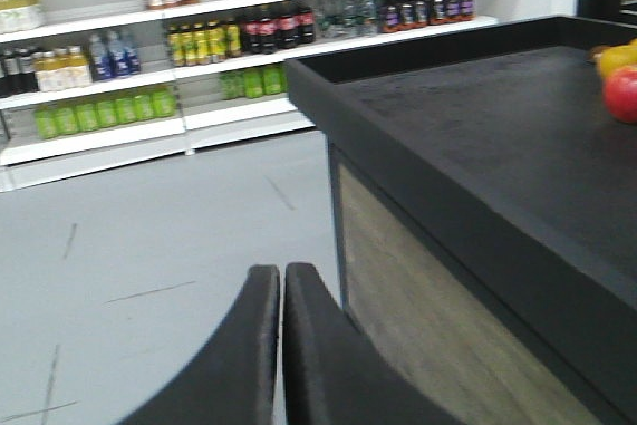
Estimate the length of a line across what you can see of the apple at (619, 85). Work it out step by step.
Actual span ≈ 8.3 cm
Endpoints: (619, 67), (619, 119)
Apparent span = 119 - 67 = 52 px
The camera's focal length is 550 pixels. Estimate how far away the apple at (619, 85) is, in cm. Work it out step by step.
Depth = focal length · actual span / apparent span = 550 · 8.3 / 52 = 87.8 cm
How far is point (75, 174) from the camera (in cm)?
271.0
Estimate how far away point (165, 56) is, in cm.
299.1
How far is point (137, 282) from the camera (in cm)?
180.2
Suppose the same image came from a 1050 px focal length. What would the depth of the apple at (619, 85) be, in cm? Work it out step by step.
Depth = focal length · actual span / apparent span = 1050 · 8.3 / 52 = 167.6 cm
